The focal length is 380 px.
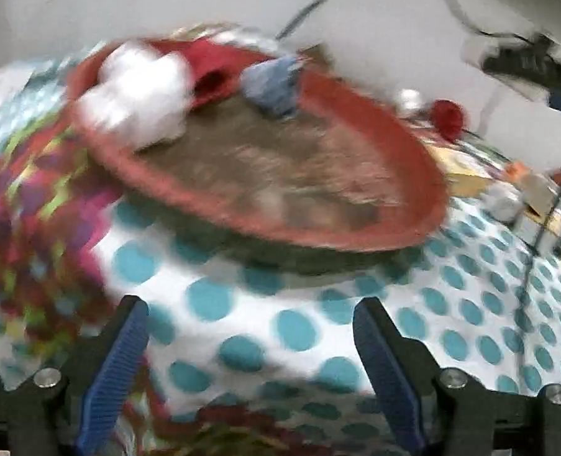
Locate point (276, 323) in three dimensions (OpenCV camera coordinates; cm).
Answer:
(-0.2, 4.9, 19.0)

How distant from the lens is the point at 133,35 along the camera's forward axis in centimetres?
57.7

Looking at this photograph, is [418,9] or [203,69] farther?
[418,9]

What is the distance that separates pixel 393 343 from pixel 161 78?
0.232 m

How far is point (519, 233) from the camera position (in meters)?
0.371

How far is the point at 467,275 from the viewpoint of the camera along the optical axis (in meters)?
0.283

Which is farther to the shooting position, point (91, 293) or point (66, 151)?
point (66, 151)

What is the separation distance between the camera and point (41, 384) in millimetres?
66

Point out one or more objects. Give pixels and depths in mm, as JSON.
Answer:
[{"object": "blue cloth", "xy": [274, 83], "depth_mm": 348}, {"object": "teal-dotted cloth", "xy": [268, 328], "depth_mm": 187}, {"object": "red cloth", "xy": [212, 67], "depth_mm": 299}, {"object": "white cloth", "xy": [137, 98], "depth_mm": 228}, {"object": "round red-rimmed tray", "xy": [405, 155], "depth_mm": 366}]

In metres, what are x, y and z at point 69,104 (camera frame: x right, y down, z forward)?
(-0.131, -0.076, 0.202)

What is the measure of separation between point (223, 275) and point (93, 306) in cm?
8.3

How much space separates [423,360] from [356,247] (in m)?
0.112

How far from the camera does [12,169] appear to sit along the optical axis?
20.5 cm

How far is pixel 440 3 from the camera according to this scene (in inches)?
19.34

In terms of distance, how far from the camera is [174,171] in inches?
9.96

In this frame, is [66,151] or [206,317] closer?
[206,317]

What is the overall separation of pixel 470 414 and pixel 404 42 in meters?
0.607

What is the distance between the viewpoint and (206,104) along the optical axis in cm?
34.6
